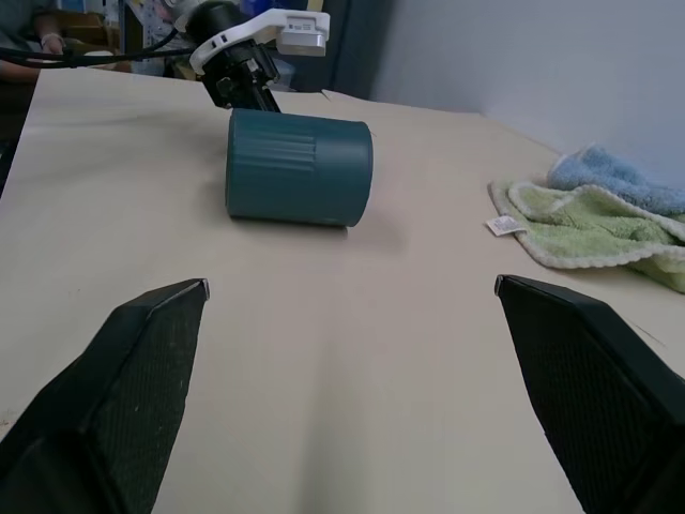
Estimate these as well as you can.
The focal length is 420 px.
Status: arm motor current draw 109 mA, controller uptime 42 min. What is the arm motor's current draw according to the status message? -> The arm motor's current draw is 109 mA.
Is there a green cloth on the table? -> Yes, there is.
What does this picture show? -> A dark teal cylindrical object lies on its side on a pale table, with black gripper fingers in the foreground, folded cloths to the right and another robotic device behind.
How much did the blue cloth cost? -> The photo can't show what the blue cloth cost.
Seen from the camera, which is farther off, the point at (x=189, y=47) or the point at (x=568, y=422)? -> The point at (x=189, y=47)
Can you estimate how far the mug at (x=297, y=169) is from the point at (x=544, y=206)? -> 28.1 cm
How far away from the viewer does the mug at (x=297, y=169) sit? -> 28.1 cm
